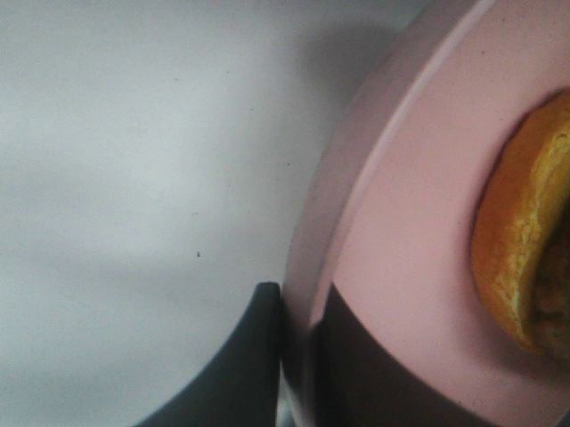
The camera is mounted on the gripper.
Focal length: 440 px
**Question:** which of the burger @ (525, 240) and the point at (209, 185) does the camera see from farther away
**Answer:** The point at (209, 185)

